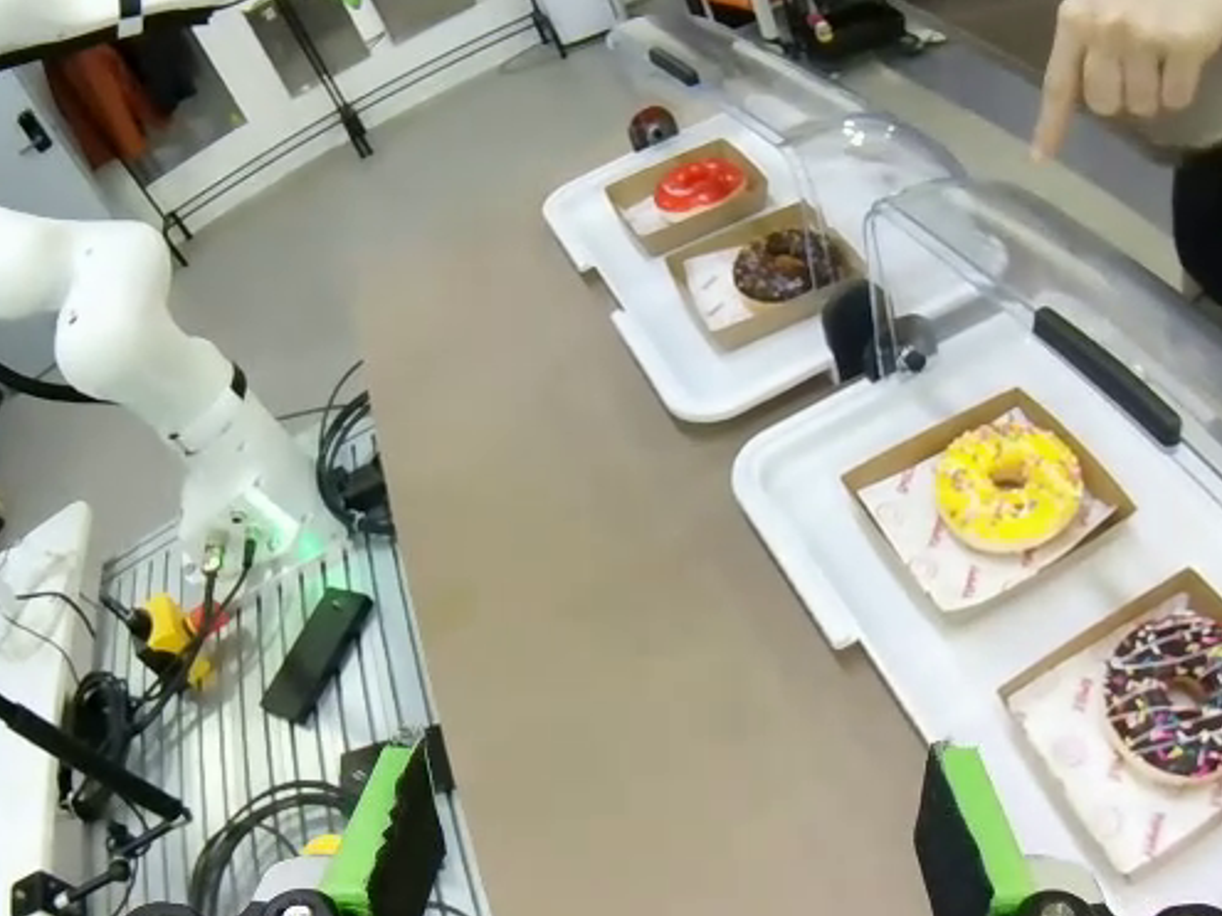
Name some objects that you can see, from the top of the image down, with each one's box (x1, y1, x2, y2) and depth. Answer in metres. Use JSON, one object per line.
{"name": "clear plastic lid", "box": [607, 12, 963, 286], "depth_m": 0.560}
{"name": "white plastic tray", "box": [543, 114, 965, 422], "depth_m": 0.709}
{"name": "brown cardboard box", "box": [605, 138, 768, 257], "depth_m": 0.913}
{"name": "red frosted donut", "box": [654, 158, 746, 215], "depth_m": 0.865}
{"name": "brown cardboard box", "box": [667, 202, 864, 351], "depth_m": 0.703}
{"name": "chocolate donut with sprinkles", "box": [733, 227, 847, 304], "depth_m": 0.726}
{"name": "brown cardboard box", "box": [842, 388, 1136, 612], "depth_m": 0.571}
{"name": "yellow frosted donut", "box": [936, 422, 1084, 553], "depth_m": 0.544}

